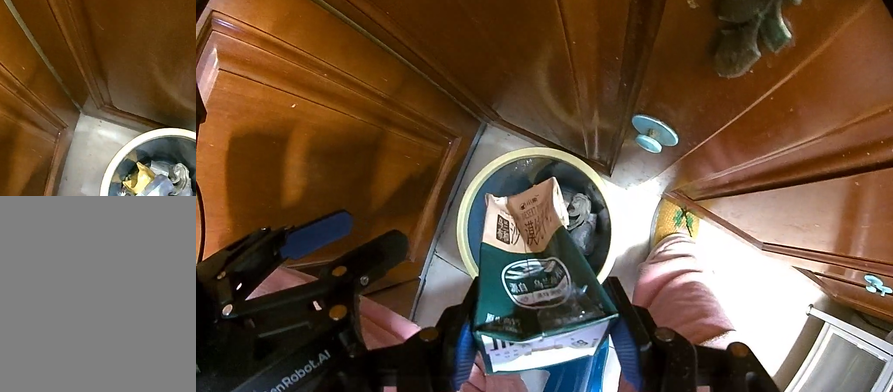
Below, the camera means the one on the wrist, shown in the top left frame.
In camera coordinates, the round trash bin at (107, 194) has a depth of 34.0 cm.
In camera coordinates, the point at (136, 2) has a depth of 17.7 cm.
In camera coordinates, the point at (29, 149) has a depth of 36.8 cm.
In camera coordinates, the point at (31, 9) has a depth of 23.6 cm.
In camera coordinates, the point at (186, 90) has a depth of 28.5 cm.
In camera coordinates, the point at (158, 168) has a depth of 50.3 cm.
